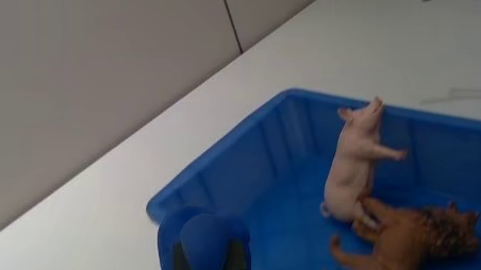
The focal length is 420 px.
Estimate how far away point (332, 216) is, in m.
0.33
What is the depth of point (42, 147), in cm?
50.1
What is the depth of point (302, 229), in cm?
33.2
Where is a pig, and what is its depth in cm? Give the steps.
Pixel: (359, 149)
Edges: (355, 219), (378, 98)
Apparent span = sqrt((378 - 355)**2 + (219 - 98)**2) = 123 px
Real span ~ 9.0 cm
Depth = focal length * real span / apparent span = 420 * 9.0 / 123 = 30.7 cm
